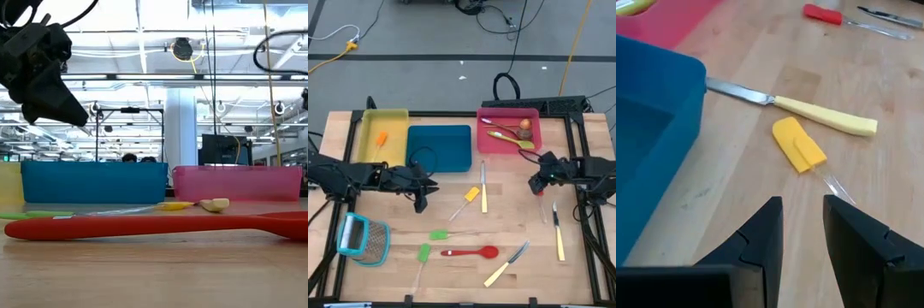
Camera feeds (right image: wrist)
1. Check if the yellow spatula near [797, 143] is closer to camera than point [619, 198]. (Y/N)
N
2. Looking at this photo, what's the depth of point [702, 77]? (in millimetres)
220mm
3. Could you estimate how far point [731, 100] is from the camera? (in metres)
0.295m
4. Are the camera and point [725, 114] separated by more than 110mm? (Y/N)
Y
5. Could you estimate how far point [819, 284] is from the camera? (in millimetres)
201mm
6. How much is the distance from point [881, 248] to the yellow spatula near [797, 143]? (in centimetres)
20.5cm
